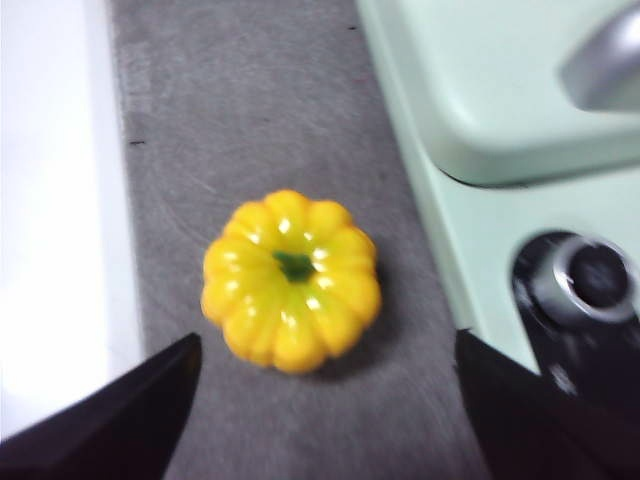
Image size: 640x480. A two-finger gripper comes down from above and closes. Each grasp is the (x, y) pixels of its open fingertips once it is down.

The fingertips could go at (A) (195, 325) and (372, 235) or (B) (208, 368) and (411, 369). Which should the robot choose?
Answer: A

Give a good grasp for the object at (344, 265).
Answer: [[188, 296], [389, 277]]

